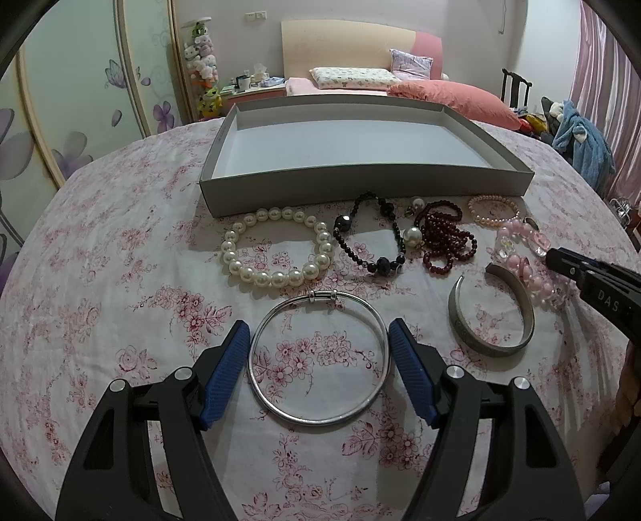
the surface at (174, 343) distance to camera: 11.5 centimeters.
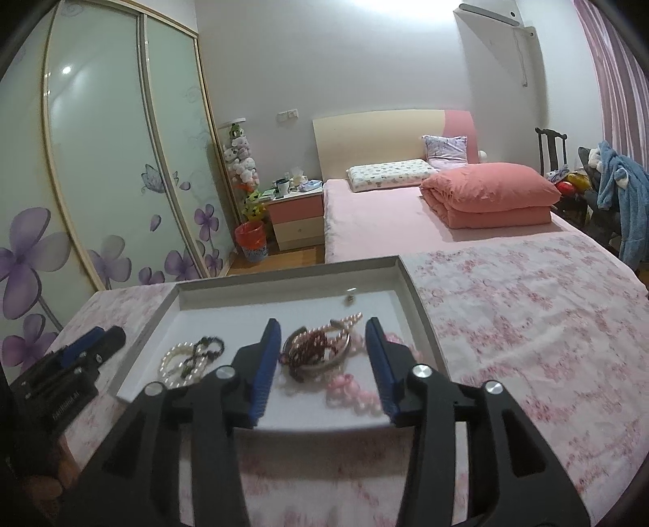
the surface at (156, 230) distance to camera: 118.9 centimeters.
